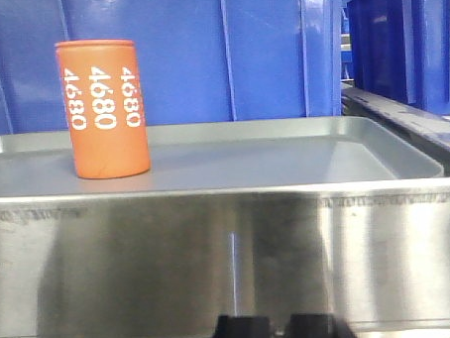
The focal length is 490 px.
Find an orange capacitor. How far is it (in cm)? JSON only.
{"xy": [99, 67], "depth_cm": 29.0}
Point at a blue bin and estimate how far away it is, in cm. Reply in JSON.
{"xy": [225, 56], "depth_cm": 43.8}
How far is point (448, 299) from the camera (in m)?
0.202
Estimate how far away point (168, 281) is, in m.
0.199
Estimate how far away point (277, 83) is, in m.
0.447
